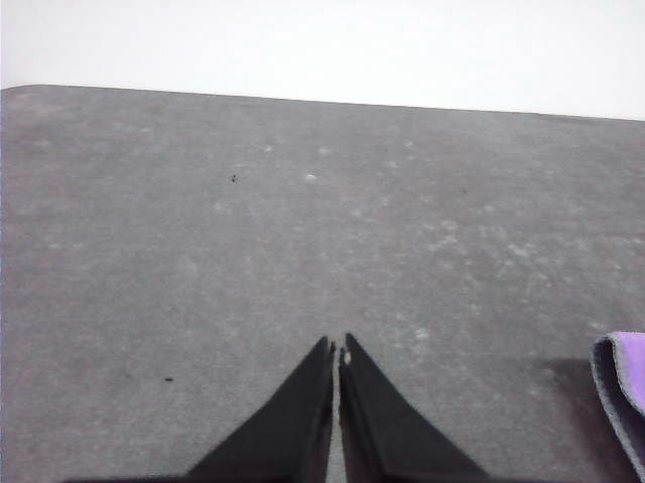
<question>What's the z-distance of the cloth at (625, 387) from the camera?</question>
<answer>9.0 in, roughly.</answer>
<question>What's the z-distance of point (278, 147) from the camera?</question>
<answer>21.4 in, roughly.</answer>
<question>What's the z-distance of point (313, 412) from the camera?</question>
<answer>3.4 in, roughly.</answer>
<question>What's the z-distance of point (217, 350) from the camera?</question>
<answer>10.7 in, roughly.</answer>
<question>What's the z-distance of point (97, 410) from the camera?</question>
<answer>9.1 in, roughly.</answer>
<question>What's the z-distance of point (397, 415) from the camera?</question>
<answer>3.4 in, roughly.</answer>
